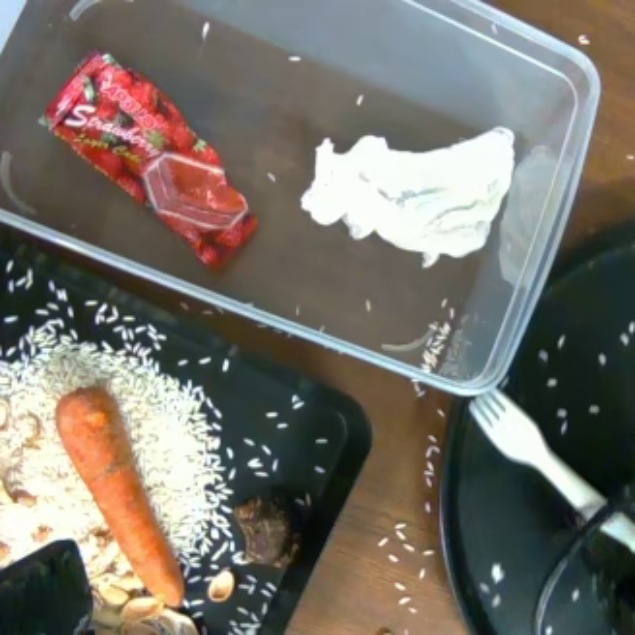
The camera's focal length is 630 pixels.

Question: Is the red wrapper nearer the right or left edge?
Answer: left

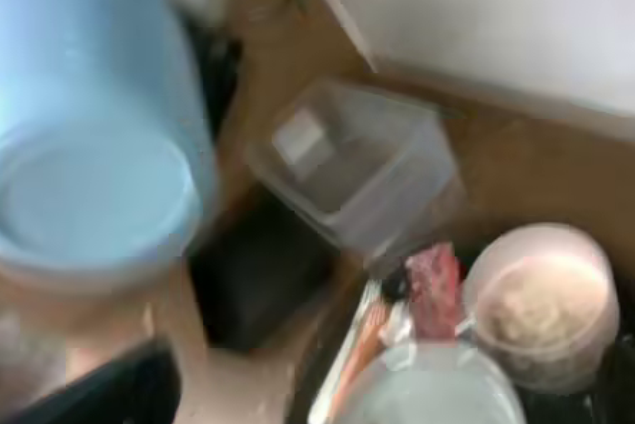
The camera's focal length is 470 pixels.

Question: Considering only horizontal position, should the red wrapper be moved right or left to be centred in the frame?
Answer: left

